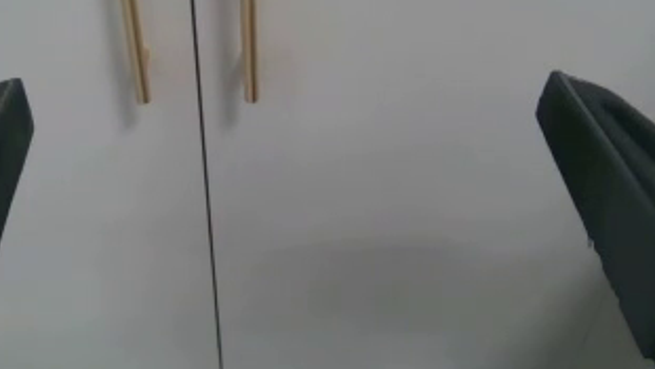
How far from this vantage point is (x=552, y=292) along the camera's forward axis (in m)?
0.747

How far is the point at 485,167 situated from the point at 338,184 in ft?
0.416

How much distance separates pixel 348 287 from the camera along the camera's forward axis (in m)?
0.708

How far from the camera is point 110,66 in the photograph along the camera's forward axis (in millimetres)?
492

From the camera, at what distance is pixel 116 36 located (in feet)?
1.555

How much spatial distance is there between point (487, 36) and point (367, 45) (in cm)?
8.9

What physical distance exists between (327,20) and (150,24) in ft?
0.416

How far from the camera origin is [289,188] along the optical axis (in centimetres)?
60.2

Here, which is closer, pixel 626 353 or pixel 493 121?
pixel 493 121

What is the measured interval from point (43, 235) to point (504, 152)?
0.416 m

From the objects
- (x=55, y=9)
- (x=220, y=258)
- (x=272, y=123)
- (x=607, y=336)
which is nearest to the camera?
(x=55, y=9)

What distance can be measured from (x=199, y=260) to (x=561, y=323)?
1.324 ft

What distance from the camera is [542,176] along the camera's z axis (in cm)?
62.6

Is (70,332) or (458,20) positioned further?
(70,332)

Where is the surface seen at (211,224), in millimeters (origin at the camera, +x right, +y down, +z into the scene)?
(-109, 36, 624)

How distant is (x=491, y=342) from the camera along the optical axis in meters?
0.802

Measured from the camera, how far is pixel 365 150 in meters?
0.580

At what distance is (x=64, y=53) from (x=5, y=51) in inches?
1.72

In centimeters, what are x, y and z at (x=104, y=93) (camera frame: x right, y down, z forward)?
(-17.4, -7.0, 50.8)

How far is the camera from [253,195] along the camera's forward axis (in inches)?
23.73

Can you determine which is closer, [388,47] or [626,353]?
[388,47]

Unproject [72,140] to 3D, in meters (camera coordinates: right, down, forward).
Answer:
(-0.209, -0.036, 0.536)

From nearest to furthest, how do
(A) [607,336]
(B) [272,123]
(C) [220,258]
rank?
(B) [272,123] < (C) [220,258] < (A) [607,336]
